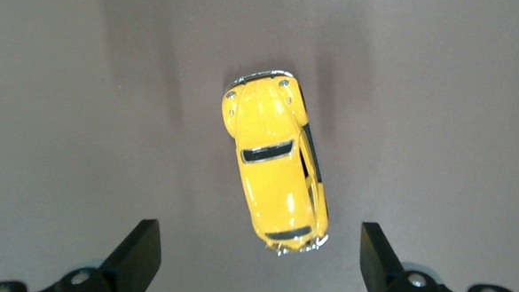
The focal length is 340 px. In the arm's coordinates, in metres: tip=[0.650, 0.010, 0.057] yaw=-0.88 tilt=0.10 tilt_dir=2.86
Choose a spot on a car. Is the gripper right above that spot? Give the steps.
Car: at (273, 169)
Spot straight below the gripper: (269, 206)
Error right in the picture ≈ 0.004 m
Error up in the picture ≈ 0.022 m
Picture right, in the arm's axes = (cos(yaw), sin(yaw)) = (cos(-0.88), sin(-0.88)) = (0.637, -0.771)
Picture up, in the arm's axes = (-sin(yaw), cos(yaw)) = (0.771, 0.637)
Move = error right × picture right + error up × picture up = 0.004 × (0.637, -0.771) + 0.022 × (0.771, 0.637) = (0.020, 0.011) m
New position = tip + move = (0.650, 0.010) + (0.020, 0.011) = (0.670, 0.021) m
Distance to move = √(0.020² + 0.011²) = 0.023 m
Lined up (within 0.02 m)? 0.023 ≥ 0.02, so no
